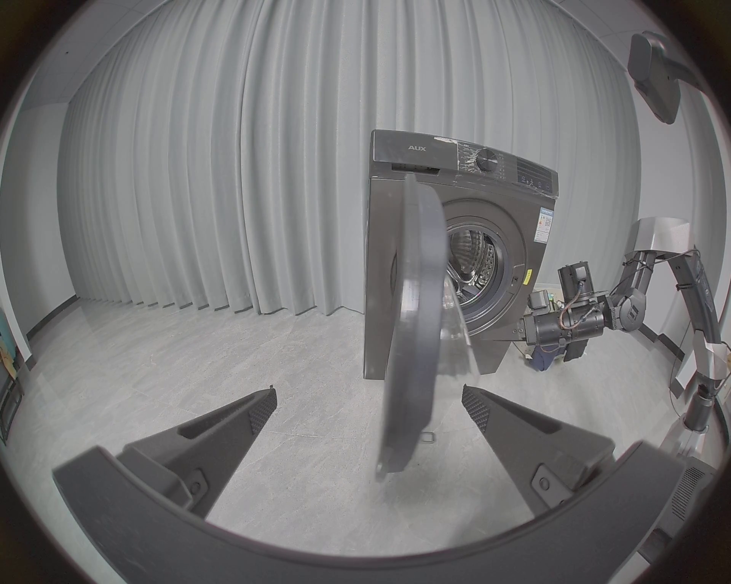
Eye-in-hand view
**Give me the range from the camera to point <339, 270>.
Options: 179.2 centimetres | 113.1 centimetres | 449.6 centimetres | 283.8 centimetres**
113.1 centimetres

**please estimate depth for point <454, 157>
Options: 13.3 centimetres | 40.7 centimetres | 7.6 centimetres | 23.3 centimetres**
40.7 centimetres

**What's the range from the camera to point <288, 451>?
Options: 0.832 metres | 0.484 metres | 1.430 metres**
0.484 metres

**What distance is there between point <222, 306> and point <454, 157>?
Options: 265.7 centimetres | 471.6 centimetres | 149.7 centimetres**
149.7 centimetres

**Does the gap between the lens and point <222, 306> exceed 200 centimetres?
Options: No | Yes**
No

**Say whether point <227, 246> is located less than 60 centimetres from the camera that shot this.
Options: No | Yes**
No

